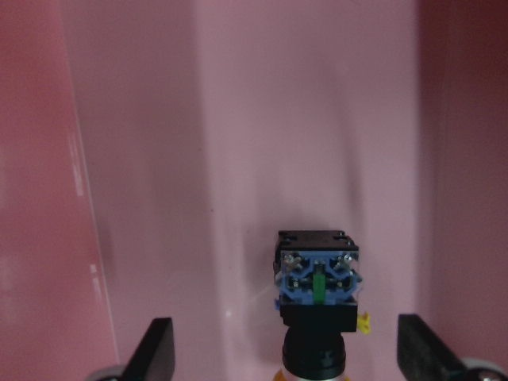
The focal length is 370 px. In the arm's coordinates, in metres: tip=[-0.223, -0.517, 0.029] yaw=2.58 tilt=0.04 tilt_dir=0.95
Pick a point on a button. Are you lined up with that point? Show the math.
Button: at (317, 286)
Spot straight below the gripper: (283, 324)
Gap right in the image ≈ 0.014 m
Gap up in the image ≈ 0.018 m
Image right, in the arm's axes = (cos(yaw), sin(yaw)) = (cos(2.58), sin(2.58)) = (-0.846, 0.533)
Image up, in the arm's axes = (-sin(yaw), cos(yaw)) = (-0.533, -0.846)
Move = gap right × image right + gap up × image up = 0.014 × (-0.846, 0.533) + 0.018 × (-0.533, -0.846) = (-0.021, -0.008) m
Goal = tip + move = (-0.223, -0.517) + (-0.021, -0.008) = (-0.244, -0.525) m
Distance to move = √((-0.021)² + (-0.008)²) = 0.022 m
Lined up (within 0.02 m)? 0.022 ≥ 0.02, so no
